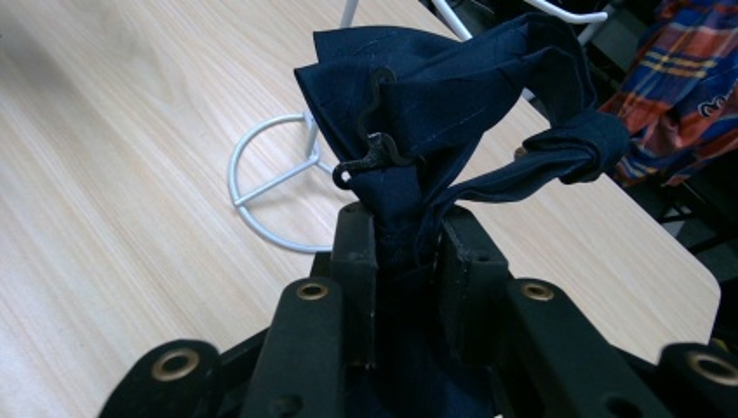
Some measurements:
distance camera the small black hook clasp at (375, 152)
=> I'd estimate 9.5 centimeters.
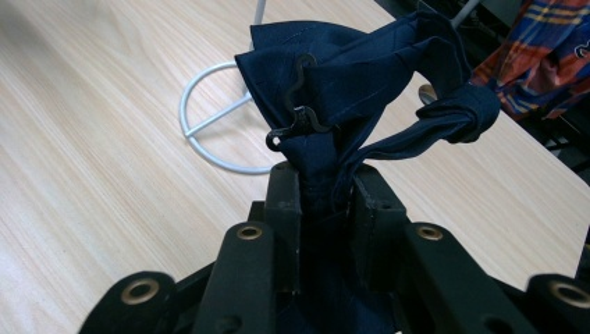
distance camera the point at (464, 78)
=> I'd estimate 9.6 centimeters.
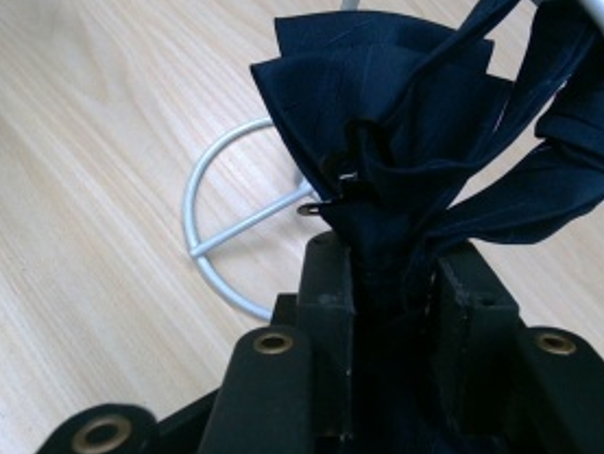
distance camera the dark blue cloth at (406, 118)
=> I'd estimate 9.4 centimeters.
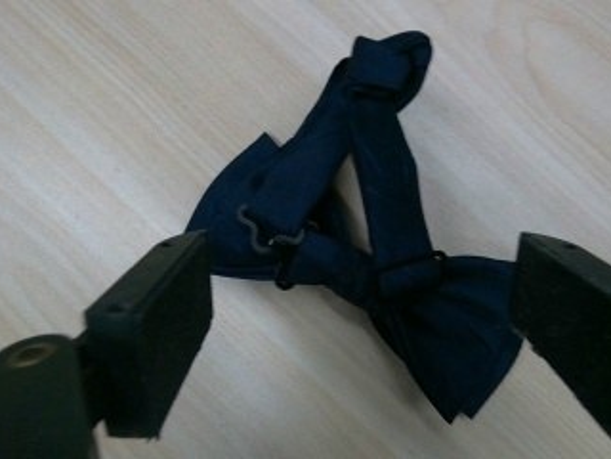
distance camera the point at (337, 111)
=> I'd estimate 12.9 centimeters.
